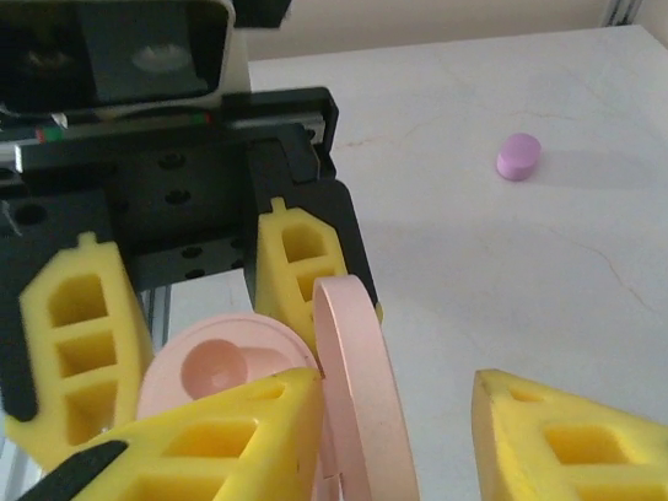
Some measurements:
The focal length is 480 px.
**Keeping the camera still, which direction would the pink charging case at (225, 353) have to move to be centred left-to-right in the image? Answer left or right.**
Right.

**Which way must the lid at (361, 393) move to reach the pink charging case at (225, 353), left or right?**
Left.

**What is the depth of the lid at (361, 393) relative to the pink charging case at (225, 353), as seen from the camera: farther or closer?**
Closer.

